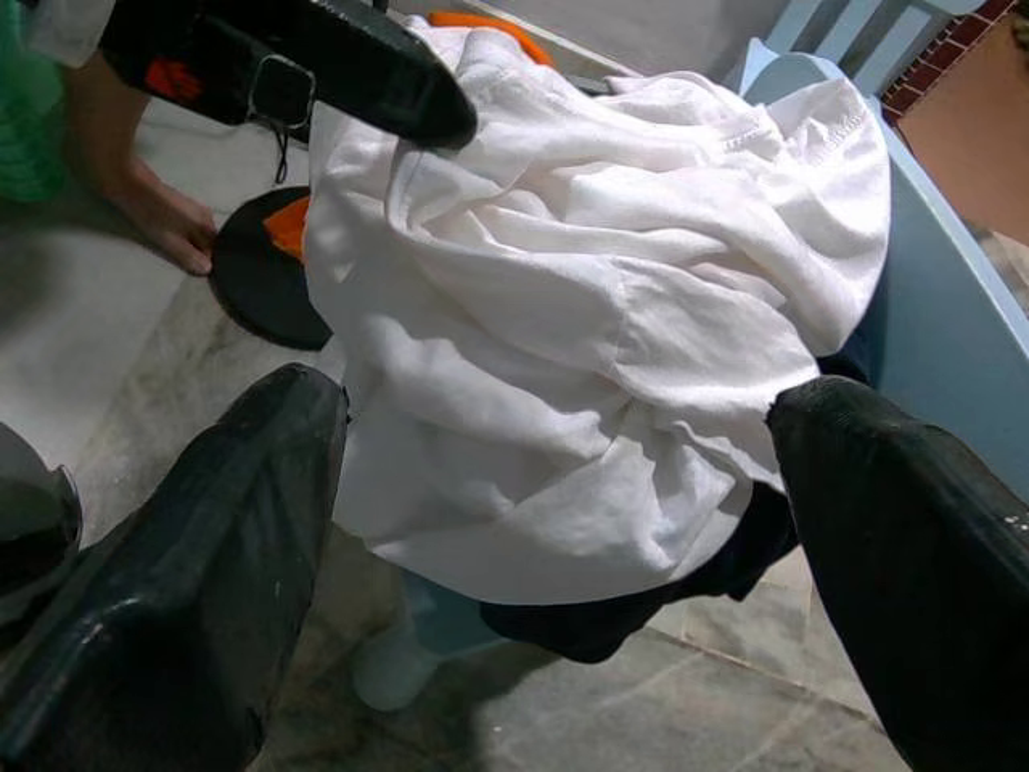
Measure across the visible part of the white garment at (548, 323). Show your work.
Physical span ≈ 22.1 cm
Endpoints: (311, 290), (814, 362)
Apparent span = √((814 - 311)² + (362 - 290)²) = 508 px
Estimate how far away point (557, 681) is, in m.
0.833
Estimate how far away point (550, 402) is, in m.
0.249
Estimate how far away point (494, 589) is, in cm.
28.4
